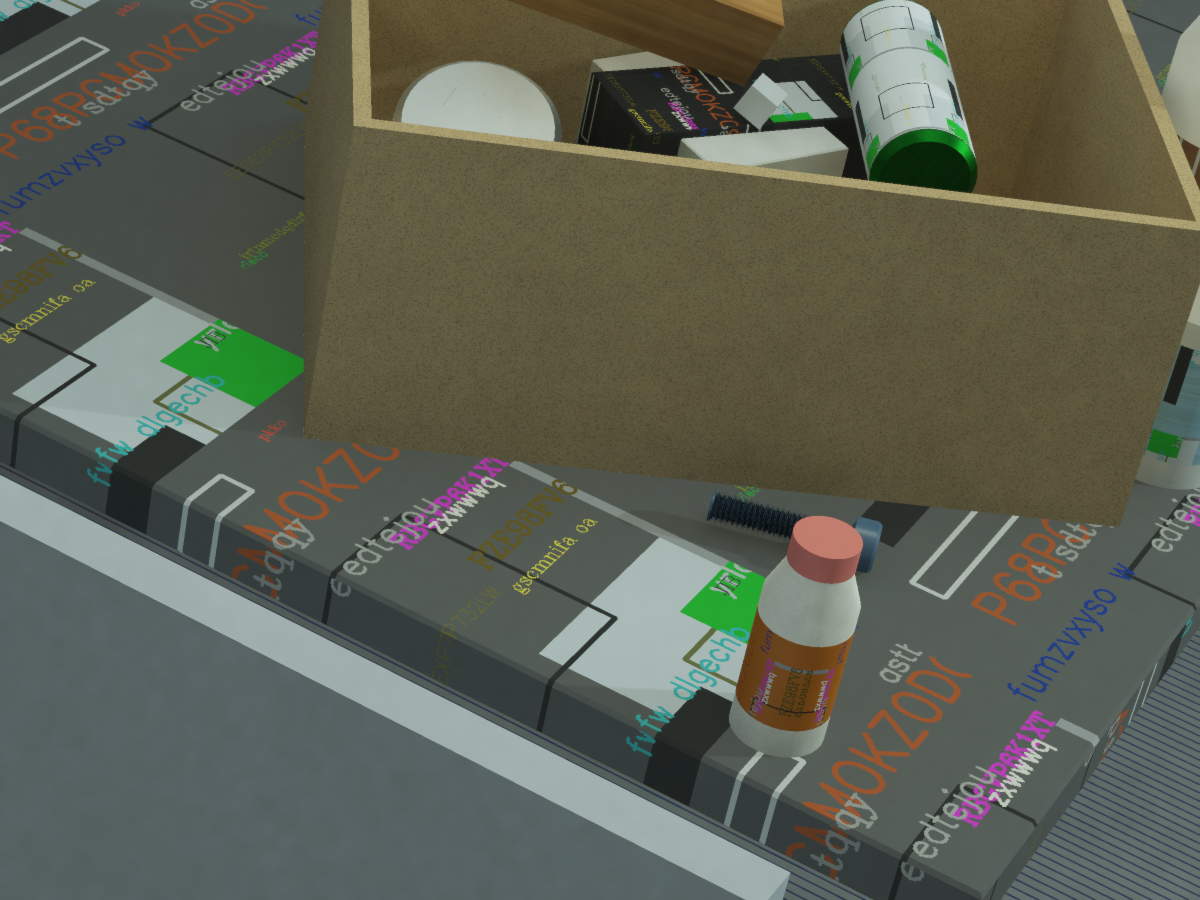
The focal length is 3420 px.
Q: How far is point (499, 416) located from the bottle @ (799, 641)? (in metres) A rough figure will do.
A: About 0.2 metres
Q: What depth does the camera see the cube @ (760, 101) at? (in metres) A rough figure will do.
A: About 1.7 metres
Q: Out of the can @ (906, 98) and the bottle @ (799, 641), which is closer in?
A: The bottle
